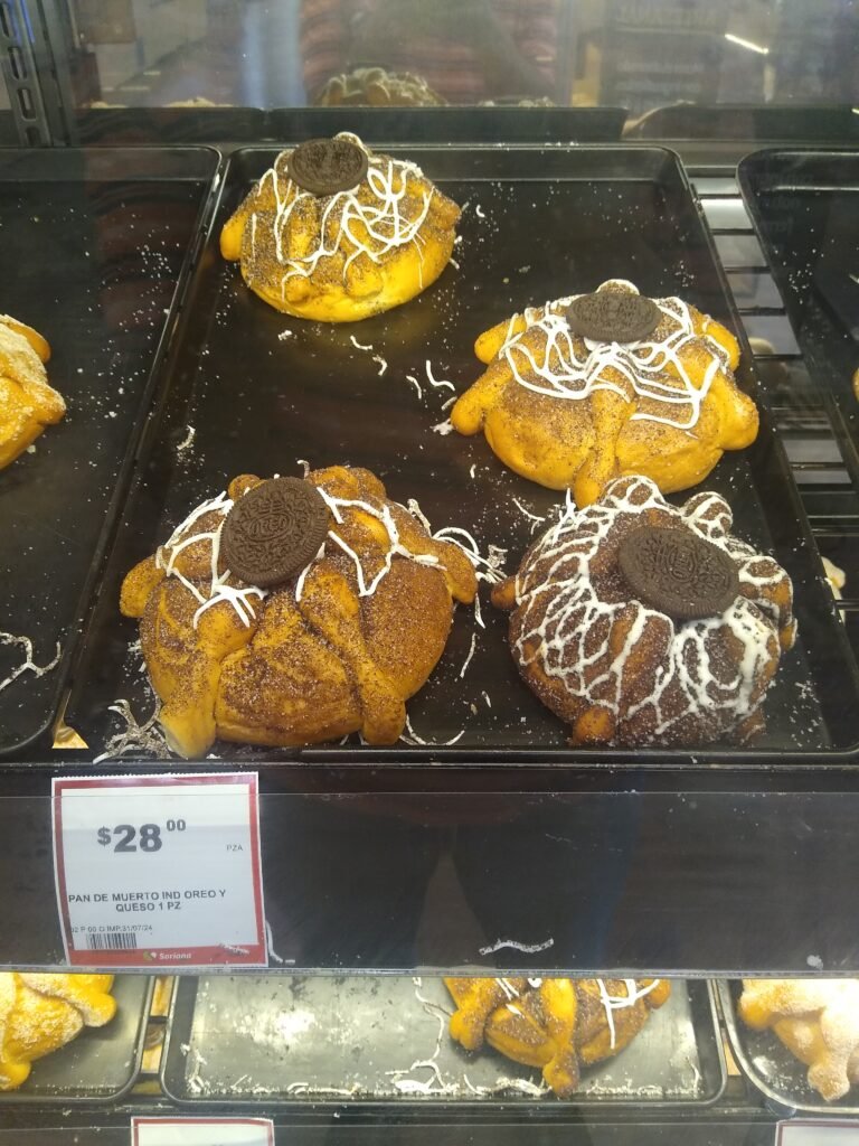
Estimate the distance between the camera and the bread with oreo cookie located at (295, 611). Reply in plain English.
Roughly 22.1 inches.
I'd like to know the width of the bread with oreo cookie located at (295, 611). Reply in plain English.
5.0 inches or so.
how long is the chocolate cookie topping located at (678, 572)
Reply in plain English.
My estimate is 1.8 inches.
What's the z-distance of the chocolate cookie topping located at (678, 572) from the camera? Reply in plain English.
Around 21.5 inches.
